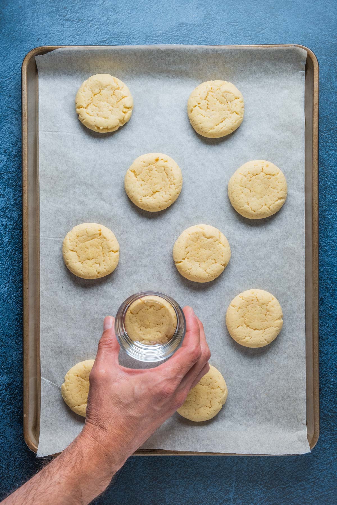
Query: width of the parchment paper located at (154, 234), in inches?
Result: 11.6
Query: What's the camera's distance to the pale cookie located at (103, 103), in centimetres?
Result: 55.5
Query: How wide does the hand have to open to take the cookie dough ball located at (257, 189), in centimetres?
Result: 6.6
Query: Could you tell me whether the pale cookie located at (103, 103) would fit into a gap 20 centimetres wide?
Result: yes
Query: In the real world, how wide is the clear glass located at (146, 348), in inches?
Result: 2.9
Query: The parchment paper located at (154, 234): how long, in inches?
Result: 17.8
